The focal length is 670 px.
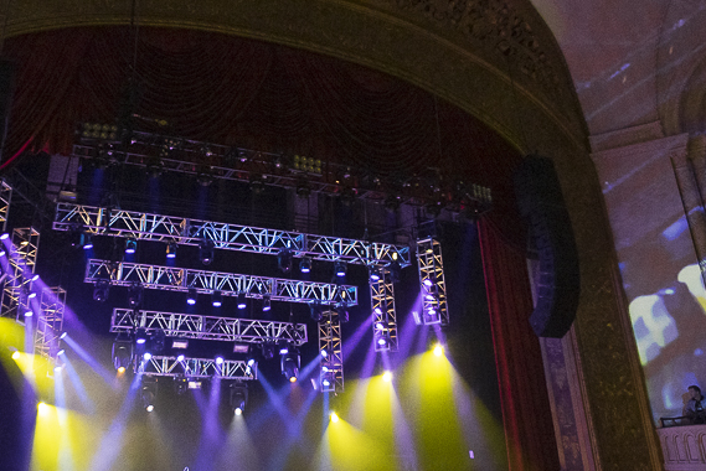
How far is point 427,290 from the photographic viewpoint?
13.5 metres

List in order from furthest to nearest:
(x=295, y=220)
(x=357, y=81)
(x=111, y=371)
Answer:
(x=111, y=371), (x=295, y=220), (x=357, y=81)

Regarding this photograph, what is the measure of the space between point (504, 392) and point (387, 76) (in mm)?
4965

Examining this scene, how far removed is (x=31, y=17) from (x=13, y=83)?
243 cm

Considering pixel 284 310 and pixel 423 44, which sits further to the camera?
pixel 284 310

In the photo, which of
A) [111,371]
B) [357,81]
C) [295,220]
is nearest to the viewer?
[357,81]

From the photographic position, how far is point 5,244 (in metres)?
10.4

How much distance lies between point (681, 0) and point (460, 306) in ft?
22.8

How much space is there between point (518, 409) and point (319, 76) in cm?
549

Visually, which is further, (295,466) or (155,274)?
(295,466)

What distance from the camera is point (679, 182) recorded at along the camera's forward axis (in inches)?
394

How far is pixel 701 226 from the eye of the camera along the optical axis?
9.78m

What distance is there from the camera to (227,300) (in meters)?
15.1

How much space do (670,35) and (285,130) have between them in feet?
18.9

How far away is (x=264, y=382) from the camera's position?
56.2ft

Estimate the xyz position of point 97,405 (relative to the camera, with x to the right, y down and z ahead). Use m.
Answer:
(-6.01, 3.97, 15.13)

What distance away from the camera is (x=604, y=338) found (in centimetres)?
980

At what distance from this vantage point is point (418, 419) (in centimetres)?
1559

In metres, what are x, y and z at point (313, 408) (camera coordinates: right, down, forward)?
(-1.12, 4.33, 17.22)

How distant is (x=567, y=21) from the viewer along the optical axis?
1023 cm

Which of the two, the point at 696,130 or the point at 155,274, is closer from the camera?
the point at 696,130

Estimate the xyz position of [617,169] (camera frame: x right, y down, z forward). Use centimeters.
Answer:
(378, -102, 1043)

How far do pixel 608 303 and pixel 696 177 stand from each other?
2155 mm
